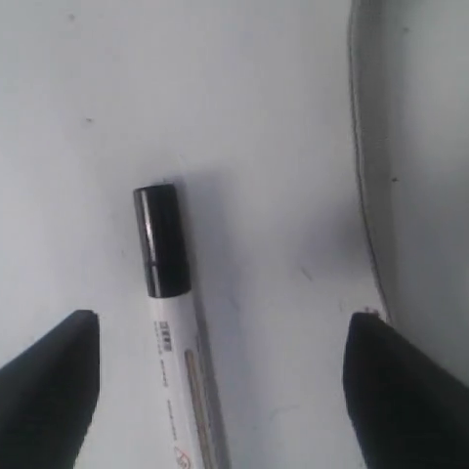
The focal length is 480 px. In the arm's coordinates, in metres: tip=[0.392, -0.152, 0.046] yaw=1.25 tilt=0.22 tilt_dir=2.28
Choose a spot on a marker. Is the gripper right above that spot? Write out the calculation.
Marker: at (174, 322)
Where the gripper would land: (209, 283)
Error right in the picture ≈ -0.013 m
Error up in the picture ≈ -0.009 m
Picture right, in the arm's axes = (cos(yaw), sin(yaw)) = (cos(1.25), sin(1.25)) = (0.315, 0.949)
Picture up, in the arm's axes = (-sin(yaw), cos(yaw)) = (-0.949, 0.315)
Move = error right × picture right + error up × picture up = -0.013 × (0.315, 0.949) + (-0.009) × (-0.949, 0.315) = (0.004, -0.015) m
Goal = tip + move = (0.392, -0.152) + (0.004, -0.015) = (0.396, -0.167) m
Length of the move = √(0.004² + (-0.015)²) = 0.016 m
Lined up (within 0.02 m)? 0.016 < 0.02, so yes
